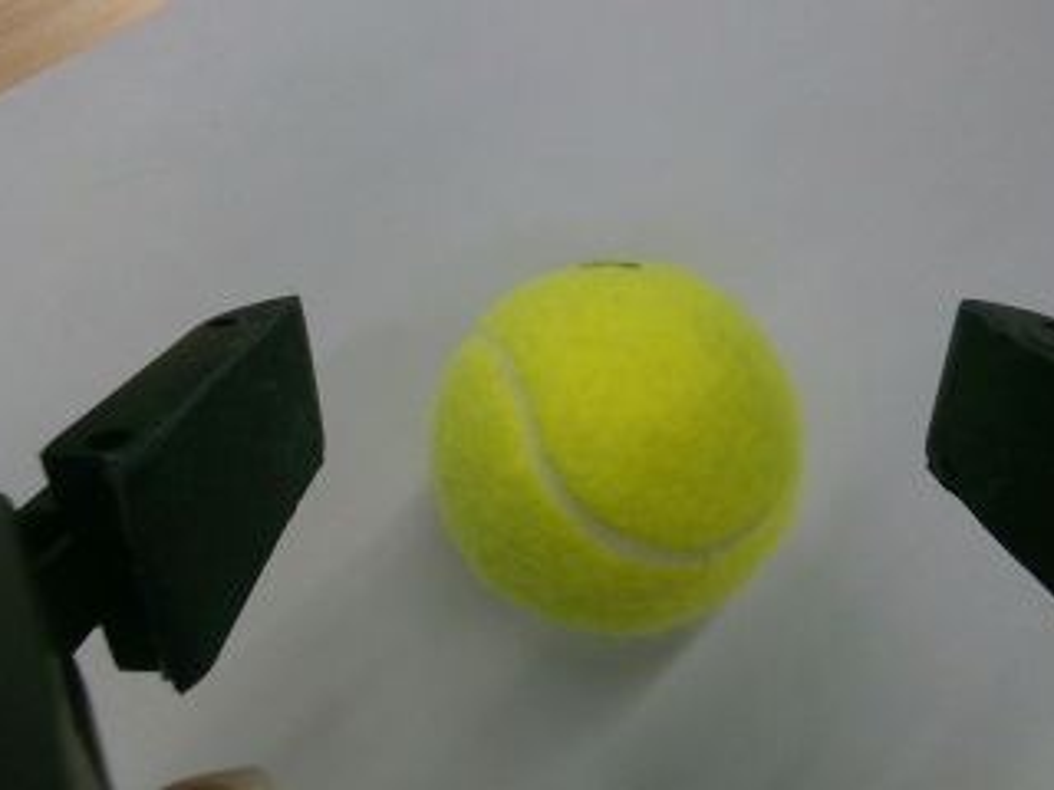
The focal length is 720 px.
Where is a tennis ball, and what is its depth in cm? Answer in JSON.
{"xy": [620, 446], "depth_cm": 10.1}
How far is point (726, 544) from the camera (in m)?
0.108
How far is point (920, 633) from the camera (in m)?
0.159
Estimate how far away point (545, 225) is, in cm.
17.9
